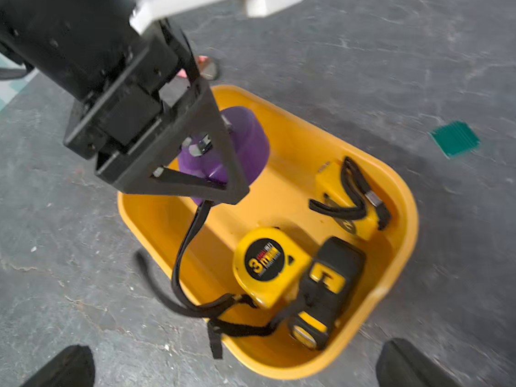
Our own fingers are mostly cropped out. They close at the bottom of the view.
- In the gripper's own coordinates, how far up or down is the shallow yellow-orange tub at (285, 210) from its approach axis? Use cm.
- Down 6.4 cm
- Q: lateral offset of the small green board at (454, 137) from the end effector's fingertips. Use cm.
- Right 19.8 cm
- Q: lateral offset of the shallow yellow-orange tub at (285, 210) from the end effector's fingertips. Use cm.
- Right 4.9 cm
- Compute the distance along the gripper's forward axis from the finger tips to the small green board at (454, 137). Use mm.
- 212 mm
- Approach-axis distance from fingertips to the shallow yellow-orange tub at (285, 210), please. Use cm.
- 20.7 cm
